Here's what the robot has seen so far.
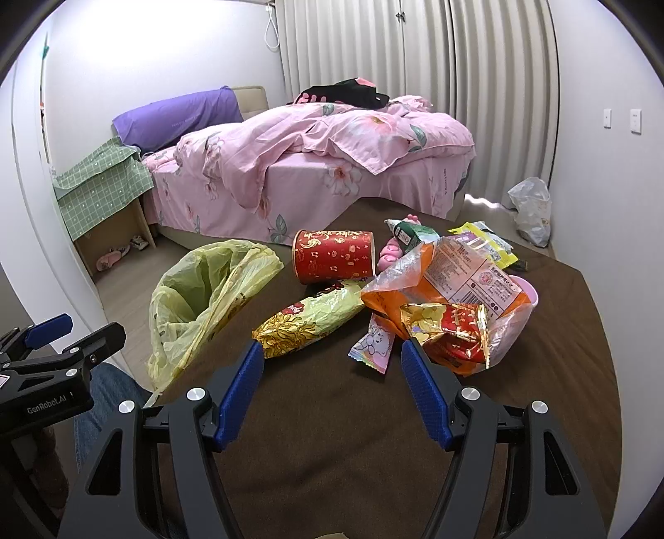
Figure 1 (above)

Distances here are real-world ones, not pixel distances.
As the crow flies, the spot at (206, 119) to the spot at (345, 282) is 2221 mm.
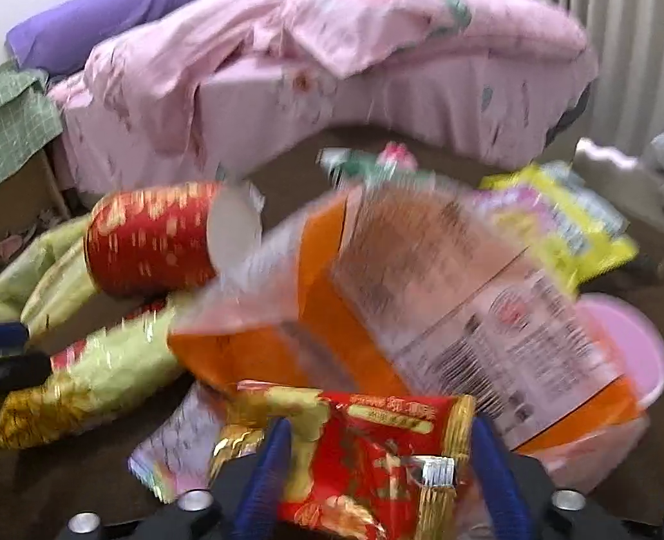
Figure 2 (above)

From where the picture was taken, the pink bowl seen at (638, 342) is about 111 mm away.
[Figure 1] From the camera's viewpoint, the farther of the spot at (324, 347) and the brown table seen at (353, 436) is the spot at (324, 347).
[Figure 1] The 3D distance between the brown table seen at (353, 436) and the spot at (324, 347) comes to 95 mm.
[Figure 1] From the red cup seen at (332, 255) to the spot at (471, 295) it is 153 mm.
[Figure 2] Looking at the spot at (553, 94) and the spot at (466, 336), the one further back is the spot at (553, 94).
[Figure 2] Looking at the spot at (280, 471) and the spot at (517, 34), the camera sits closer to the spot at (280, 471).
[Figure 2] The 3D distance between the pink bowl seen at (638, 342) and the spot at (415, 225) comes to 97 mm.
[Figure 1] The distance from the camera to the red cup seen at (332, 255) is 271 mm.
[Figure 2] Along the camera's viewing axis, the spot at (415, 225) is 152 mm out.
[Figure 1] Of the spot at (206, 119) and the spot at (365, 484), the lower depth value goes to the spot at (365, 484).
